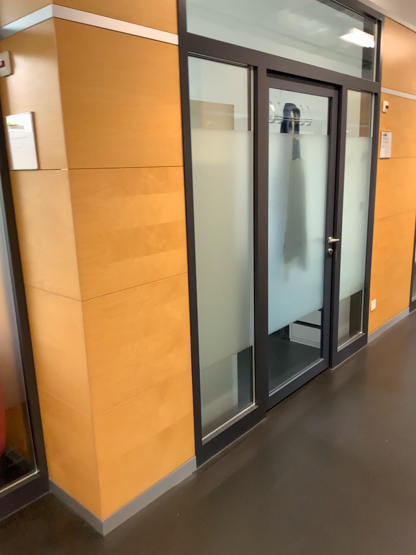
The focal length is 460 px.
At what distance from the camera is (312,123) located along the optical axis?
14.2 feet

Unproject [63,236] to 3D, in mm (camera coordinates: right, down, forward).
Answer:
(-581, -141, 1853)

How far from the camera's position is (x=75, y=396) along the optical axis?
6.23 ft

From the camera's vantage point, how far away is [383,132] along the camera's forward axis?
3.74 m

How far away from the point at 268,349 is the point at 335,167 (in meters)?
1.58

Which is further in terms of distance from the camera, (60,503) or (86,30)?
(60,503)

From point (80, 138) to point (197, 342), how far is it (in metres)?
1.22

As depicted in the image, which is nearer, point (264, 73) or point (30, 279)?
point (30, 279)

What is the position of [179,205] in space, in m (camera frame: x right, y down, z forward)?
(-0.13, -0.30, 2.14)

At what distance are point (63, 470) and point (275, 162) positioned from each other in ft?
6.87

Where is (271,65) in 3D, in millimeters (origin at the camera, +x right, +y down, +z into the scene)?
(351, -1136, 2535)

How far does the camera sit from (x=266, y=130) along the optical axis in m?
2.81

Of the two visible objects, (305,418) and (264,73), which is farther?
(305,418)

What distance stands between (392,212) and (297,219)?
125 cm

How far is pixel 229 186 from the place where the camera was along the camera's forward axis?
8.20ft

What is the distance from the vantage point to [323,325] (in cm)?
349

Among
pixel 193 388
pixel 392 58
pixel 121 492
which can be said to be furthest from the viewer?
pixel 392 58

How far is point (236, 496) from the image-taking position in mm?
2240

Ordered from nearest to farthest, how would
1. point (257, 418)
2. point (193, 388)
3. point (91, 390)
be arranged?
point (91, 390), point (193, 388), point (257, 418)

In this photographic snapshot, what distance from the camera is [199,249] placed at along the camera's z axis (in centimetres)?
243

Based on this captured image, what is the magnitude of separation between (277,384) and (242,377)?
0.25 m

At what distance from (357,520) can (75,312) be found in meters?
1.55

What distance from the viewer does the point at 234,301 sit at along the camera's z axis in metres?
2.61
